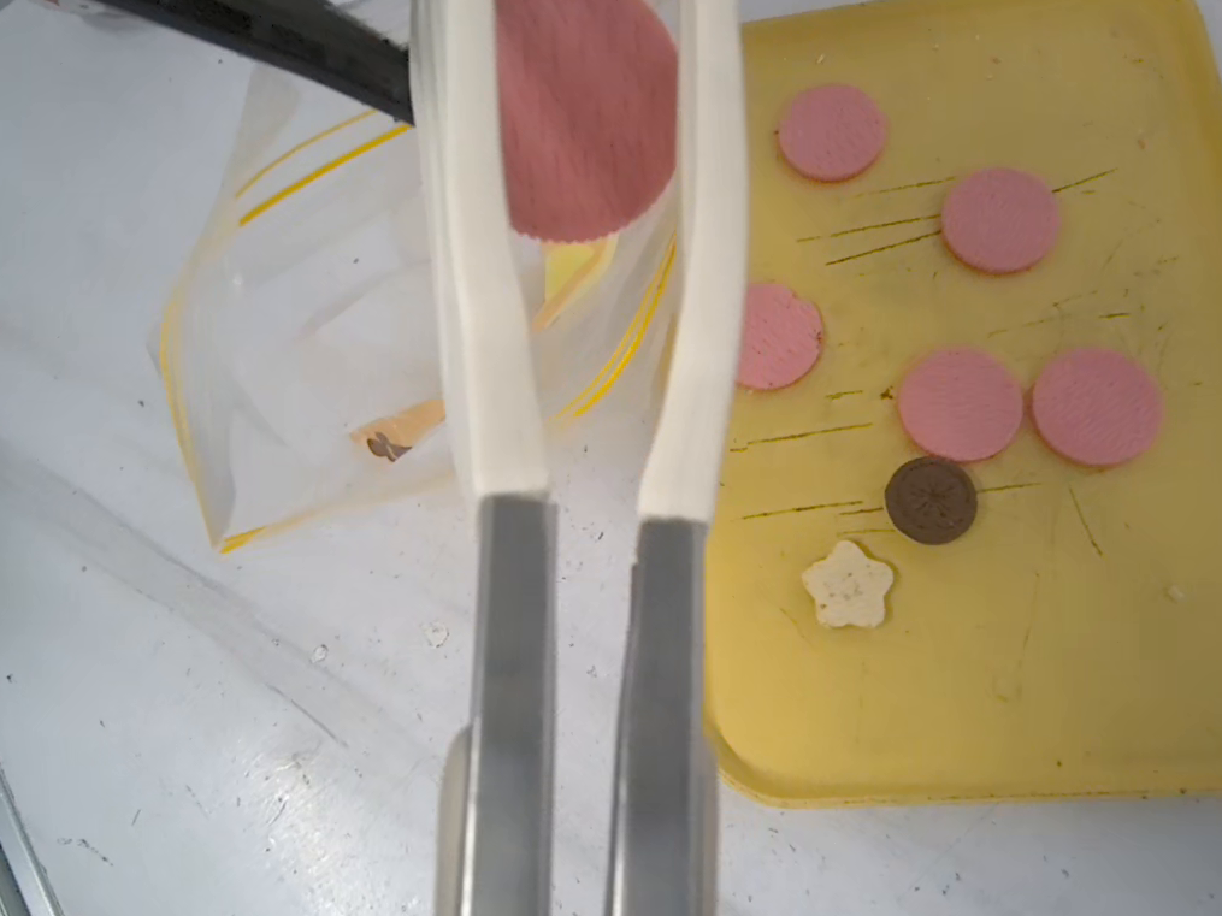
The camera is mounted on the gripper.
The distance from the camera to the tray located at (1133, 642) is 28 cm.
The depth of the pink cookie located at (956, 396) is 31 cm.
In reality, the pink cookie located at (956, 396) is 4 cm wide.
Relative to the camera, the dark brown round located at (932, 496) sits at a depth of 29 cm.
